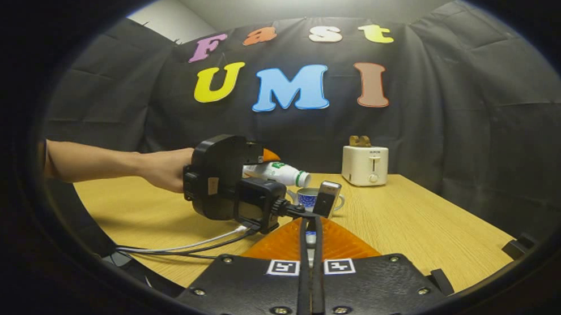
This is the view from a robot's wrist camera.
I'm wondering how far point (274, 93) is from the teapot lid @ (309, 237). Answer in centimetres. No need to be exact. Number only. 78
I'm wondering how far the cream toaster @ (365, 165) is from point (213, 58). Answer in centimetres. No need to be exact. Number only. 106
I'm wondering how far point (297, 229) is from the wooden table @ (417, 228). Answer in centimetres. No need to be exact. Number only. 27
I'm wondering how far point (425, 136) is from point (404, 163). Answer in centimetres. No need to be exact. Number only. 21
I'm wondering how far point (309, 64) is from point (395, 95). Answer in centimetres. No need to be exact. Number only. 46
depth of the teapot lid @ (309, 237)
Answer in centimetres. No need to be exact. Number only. 10
